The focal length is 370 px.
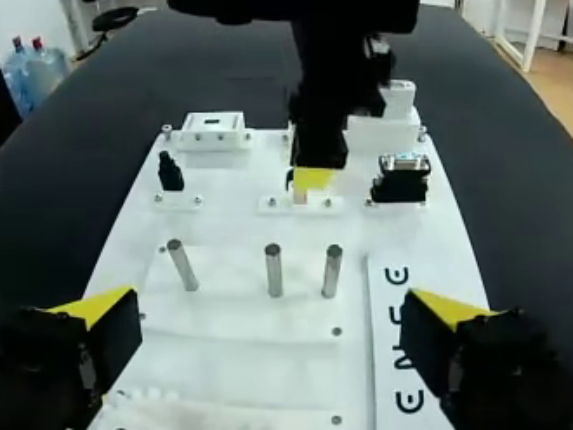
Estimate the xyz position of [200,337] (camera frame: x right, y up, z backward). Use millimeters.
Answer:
(-47, -69, -193)

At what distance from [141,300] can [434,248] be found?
0.190m

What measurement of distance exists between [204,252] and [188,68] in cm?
31.7

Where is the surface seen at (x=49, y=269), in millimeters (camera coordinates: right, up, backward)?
(-174, -47, -229)

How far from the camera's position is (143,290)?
0.697ft

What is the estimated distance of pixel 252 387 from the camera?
0.174 metres

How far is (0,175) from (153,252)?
9.28 inches

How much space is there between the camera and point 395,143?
292 millimetres

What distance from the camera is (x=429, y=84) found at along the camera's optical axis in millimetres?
397

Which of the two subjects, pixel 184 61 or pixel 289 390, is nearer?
pixel 289 390

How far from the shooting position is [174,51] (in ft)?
1.623

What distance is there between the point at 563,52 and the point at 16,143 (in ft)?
11.968

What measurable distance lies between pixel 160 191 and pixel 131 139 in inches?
3.91

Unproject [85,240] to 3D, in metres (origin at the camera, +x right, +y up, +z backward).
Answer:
(-0.152, -0.024, -0.250)

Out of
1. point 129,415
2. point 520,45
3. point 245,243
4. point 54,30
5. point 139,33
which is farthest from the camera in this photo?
point 520,45

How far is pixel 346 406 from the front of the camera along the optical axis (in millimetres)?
165

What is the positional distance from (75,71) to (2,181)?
0.869 feet

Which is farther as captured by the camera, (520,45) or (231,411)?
(520,45)

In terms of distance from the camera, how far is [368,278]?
0.219 metres

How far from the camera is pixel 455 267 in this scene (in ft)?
0.719

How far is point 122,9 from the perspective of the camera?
5.926 ft

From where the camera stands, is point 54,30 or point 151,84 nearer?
point 151,84

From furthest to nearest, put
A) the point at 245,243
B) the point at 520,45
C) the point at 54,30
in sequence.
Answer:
the point at 520,45
the point at 54,30
the point at 245,243
